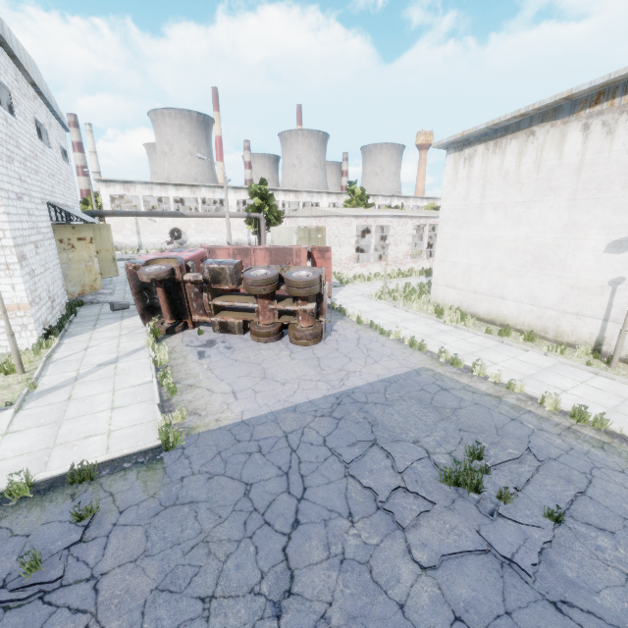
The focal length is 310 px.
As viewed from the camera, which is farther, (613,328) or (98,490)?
(613,328)

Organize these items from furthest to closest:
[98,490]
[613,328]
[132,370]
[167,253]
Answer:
[167,253], [613,328], [132,370], [98,490]

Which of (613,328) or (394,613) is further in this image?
(613,328)

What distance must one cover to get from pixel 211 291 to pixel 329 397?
687cm

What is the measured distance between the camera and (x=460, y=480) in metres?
5.52

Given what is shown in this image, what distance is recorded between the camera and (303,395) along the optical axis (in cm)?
846

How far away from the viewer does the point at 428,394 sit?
8531mm

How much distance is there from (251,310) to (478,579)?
10.9m

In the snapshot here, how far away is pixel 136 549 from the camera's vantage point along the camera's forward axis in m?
4.49

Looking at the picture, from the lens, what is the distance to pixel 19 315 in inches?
433

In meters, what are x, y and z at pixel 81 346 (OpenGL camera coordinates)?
(-8.62, -1.22, -11.66)

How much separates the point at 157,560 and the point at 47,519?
6.94 feet

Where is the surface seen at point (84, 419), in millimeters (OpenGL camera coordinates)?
(-5413, -2492, -7418)

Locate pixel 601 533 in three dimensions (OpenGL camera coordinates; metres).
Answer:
(4.35, -3.32, -4.76)

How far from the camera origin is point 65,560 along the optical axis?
14.2 ft

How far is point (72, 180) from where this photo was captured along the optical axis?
23703mm

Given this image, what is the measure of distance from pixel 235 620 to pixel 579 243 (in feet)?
46.3

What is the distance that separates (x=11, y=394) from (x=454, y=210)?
58.8 feet

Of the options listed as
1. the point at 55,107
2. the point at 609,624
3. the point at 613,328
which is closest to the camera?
the point at 609,624

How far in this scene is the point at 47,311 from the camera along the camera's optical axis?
13023 mm

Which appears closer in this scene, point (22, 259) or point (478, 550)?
point (478, 550)

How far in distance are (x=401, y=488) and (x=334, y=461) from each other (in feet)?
4.37

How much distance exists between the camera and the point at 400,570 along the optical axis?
4.24m
